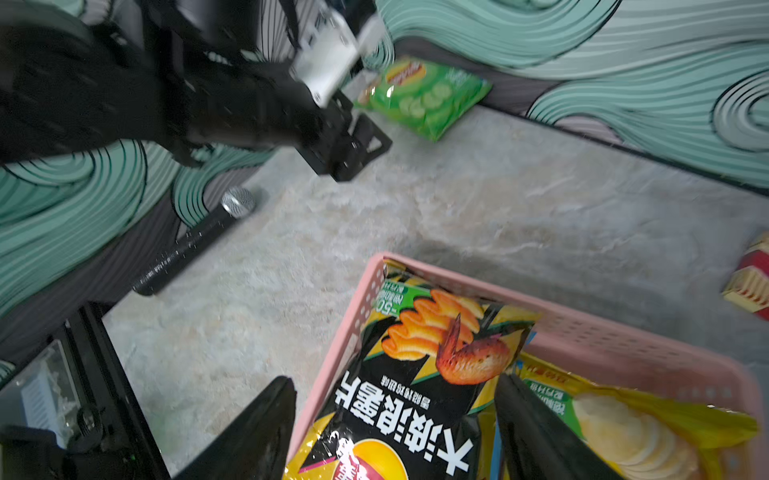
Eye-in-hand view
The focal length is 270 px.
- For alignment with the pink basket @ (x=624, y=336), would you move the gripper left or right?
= right
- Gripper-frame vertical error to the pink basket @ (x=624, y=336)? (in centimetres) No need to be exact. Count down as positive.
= 10
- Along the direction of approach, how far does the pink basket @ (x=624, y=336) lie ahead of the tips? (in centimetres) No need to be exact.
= 12
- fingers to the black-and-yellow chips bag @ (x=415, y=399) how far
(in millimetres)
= 130
